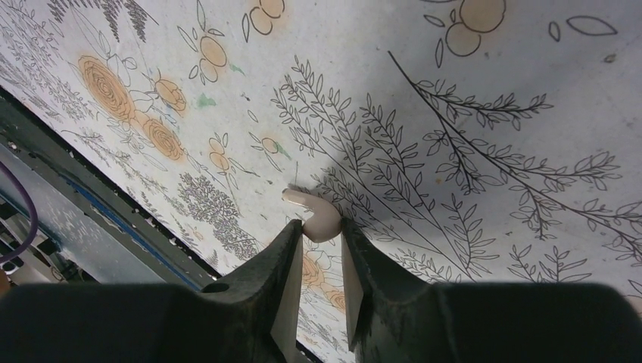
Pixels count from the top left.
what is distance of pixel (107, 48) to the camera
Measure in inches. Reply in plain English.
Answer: In this image, the depth of pixel (107, 48) is roughly 6.2 in.
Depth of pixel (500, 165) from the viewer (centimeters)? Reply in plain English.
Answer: The distance between the lens and pixel (500, 165) is 9.7 cm.
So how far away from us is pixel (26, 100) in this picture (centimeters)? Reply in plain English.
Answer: The estimated depth of pixel (26, 100) from the camera is 25.3 cm.
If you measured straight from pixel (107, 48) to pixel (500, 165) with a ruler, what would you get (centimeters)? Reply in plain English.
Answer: Going straight from pixel (107, 48) to pixel (500, 165) covers 18.1 cm.
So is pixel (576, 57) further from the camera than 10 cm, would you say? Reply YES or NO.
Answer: NO
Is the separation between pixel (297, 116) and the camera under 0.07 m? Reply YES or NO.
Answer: NO
